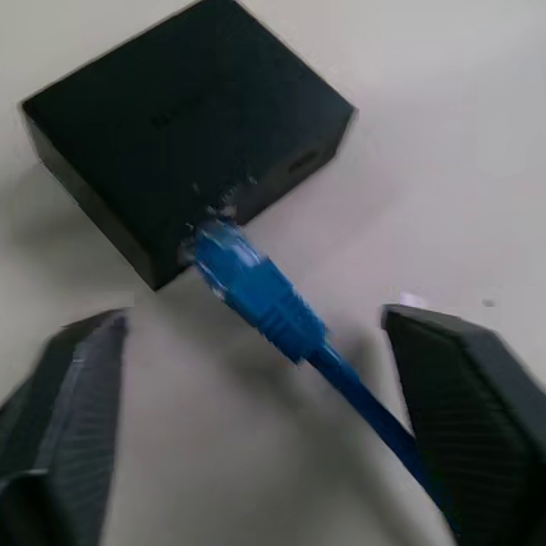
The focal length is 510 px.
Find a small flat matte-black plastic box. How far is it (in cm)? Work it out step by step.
Location: (191, 120)
Opposite edges: (79, 205), (288, 47)
Size in the image = sqrt((288 - 79)^2 + (205 - 47)^2) = 262 px
Actual size: about 5.9 cm
Distance = focal length * actual size / size in the image = 510 * 5.9 / 262 = 11.5 cm
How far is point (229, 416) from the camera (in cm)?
10.2
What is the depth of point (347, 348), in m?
0.11
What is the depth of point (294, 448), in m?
0.10
